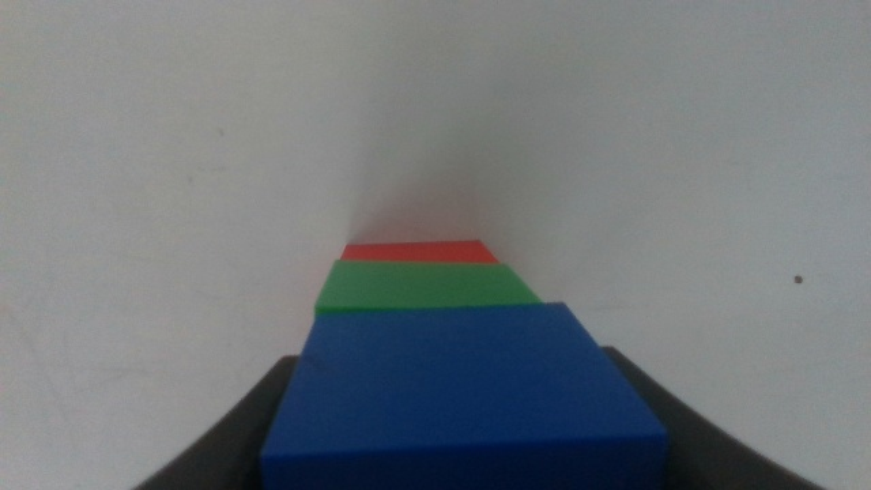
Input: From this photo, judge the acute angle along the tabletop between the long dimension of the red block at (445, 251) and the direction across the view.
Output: About 1°.
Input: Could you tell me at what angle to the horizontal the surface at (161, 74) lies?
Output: About 0°.
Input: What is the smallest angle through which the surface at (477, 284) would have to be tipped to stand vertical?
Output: About 15°.
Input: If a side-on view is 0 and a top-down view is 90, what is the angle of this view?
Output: About 80°.
